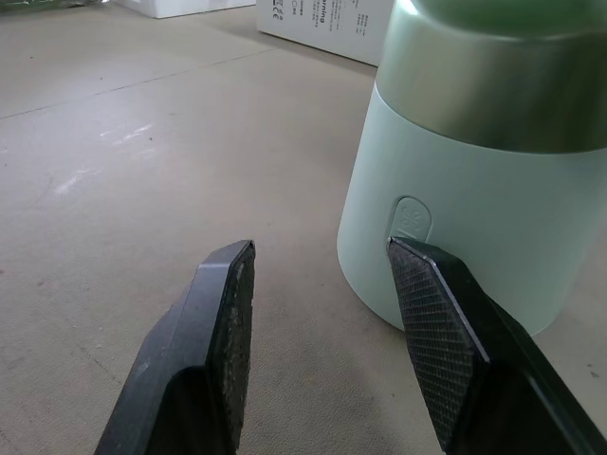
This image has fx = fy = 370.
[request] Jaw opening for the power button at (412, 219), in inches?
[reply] 0.4 inches
